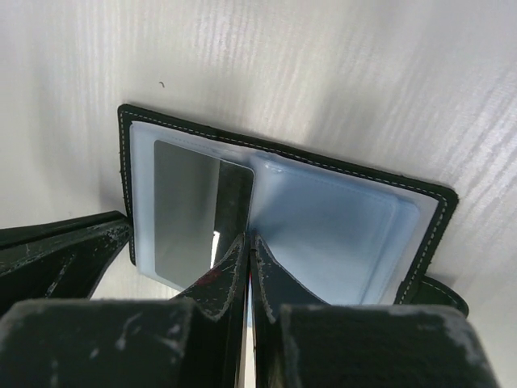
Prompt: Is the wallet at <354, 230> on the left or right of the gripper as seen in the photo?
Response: Right!

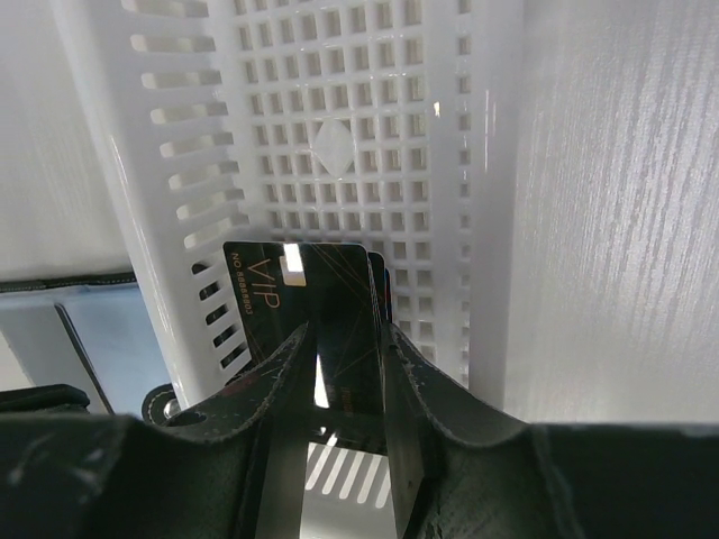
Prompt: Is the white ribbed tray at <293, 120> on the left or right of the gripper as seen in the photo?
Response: Left!

